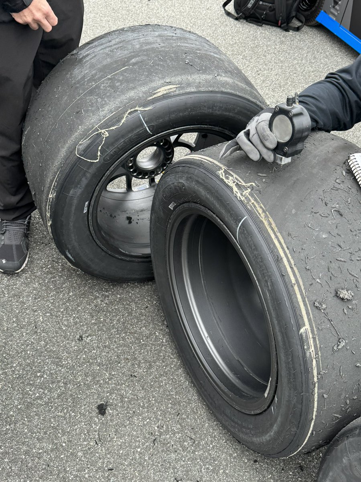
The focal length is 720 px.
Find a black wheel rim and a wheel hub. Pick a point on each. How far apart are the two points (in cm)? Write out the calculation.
Black wheel rim: at (221, 310), depth: about 172.6 cm
Wheel hub: at (151, 160), depth: about 182.7 cm
Offset across the image: about 40.8 cm
Depth offset = 182.7 - 172.6 = 10.1 cm
Distance = sqrt(offset across the image^2 + depth offset^2) = sqrt(40.8^2 + 10.1^2) = 42.0 cm
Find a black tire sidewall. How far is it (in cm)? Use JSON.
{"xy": [271, 281], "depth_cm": 130.0}
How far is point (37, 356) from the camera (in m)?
1.749
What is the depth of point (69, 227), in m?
1.670
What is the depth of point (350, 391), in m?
1.303
